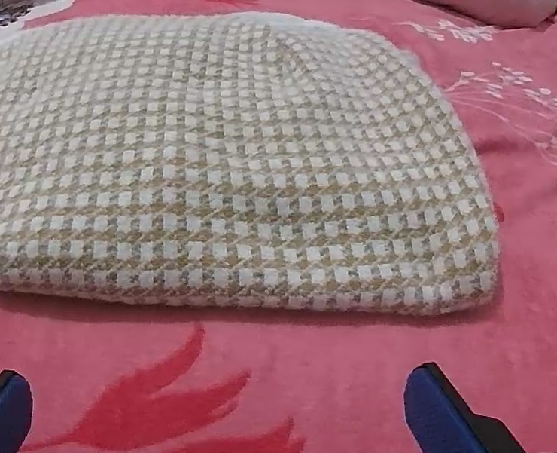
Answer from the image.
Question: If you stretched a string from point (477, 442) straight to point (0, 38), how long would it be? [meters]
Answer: 0.633 m

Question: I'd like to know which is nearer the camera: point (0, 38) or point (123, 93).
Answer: point (123, 93)

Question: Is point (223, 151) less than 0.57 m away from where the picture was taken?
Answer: yes

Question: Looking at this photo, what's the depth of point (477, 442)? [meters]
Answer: 0.083 m

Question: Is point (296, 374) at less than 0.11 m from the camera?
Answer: no

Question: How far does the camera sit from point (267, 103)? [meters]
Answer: 0.279 m

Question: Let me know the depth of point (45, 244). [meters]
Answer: 0.203 m

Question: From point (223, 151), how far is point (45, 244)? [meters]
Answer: 0.105 m

